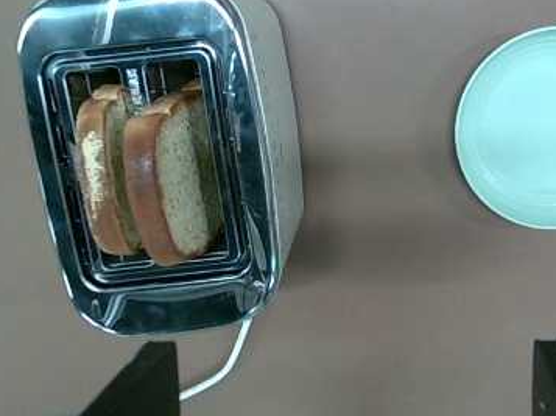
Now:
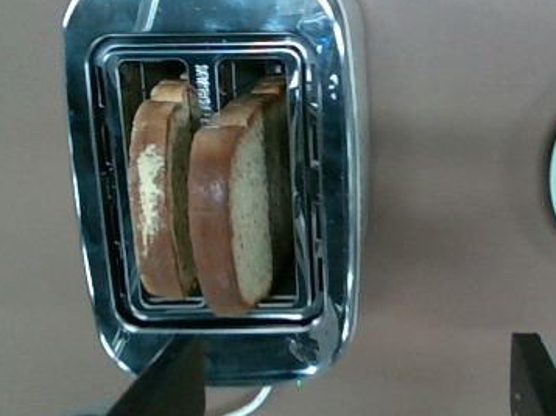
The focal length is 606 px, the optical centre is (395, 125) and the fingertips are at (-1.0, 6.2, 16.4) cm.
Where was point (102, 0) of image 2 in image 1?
[46, 25]
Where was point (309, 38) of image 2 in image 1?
[213, 40]
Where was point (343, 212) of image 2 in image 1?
[258, 177]
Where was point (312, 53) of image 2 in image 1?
[218, 52]
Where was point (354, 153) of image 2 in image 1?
[262, 129]
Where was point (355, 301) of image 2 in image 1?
[278, 249]
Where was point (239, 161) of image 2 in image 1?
[165, 140]
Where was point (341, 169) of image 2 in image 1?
[252, 142]
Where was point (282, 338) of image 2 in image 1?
[221, 289]
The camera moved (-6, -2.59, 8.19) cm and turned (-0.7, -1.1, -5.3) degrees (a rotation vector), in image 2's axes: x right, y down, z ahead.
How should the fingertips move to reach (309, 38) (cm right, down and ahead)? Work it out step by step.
Match in image 1: (213, 40)
Lens distortion: small
Without the rotation = (213, 40) rotated by (0.7, 1.1, 5.3) degrees = (234, 17)
Shift in x = 234 - 309 = -75 px
Pixels from centre = 234 - 395 = -161 px
Depth = (focal length * move right - pixels from centre * move ahead) / shift = (606 * (-6) - (-161) * 8.19) / (-75) = (-3636 - (-1318.59)) / (-75) = -2317.41 / (-75) = 30.9 cm
Right of the camera = (x - centre x) * depth / focal length = (309 - 395) * 30.9 / 606 = -4.4 cm
Down from the camera = (y - centre y) * depth / focal length = (38 - 125) * 30.9 / 606 = -4.4 cm
From the fingertips = (right, down, depth) - fingertips = (-4.4, -4.4, 30.9) - (-1.0, 6.2, 16.4) = (-3.4, -10.6, 14.5) cm
If I closed now, would that point be between the fingertips? no
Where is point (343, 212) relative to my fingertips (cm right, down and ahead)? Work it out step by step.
Match in image 1: (258, 177)
Lens distortion: small
Without the rotation = (258, 177) rotated by (0.7, 1.1, 5.3) degrees = (266, 157)
Shift in x = 266 - 343 = -77 px
Pixels from centre = 266 - 395 = -129 px
Depth = (focal length * move right - pixels from centre * move ahead) / shift = (606 * (-6) - (-129) * 8.19) / (-77) = (-3636 - (-1056.51)) / (-77) = -2579.49 / (-77) = 33.5 cm
Right of the camera = (x - centre x) * depth / focal length = (343 - 395) * 33.5 / 606 = -2.9 cm
Down from the camera = (y - centre y) * depth / focal length = (212 - 125) * 33.5 / 606 = 4.8 cm
From the fingertips = (right, down, depth) - fingertips = (-2.9, 4.8, 33.5) - (-1.0, 6.2, 16.4) = (-1.9, -1.4, 17.1) cm
If I closed now, would that point be between the fingertips? no
